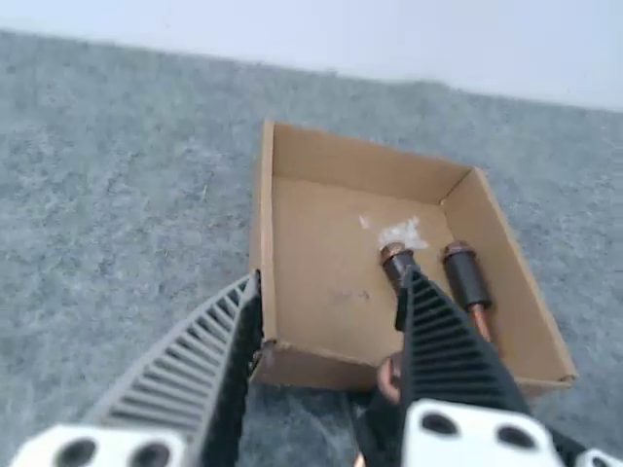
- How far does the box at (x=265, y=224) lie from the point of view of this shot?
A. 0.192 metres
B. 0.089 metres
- A.
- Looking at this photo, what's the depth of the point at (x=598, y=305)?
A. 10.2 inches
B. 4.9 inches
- A.
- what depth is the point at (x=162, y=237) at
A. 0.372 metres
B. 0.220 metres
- B.
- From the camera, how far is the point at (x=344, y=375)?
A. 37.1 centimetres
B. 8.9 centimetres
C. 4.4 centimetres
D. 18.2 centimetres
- D.
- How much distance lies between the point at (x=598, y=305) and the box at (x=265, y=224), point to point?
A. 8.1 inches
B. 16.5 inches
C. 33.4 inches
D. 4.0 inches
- A.
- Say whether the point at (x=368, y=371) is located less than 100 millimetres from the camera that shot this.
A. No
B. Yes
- A.
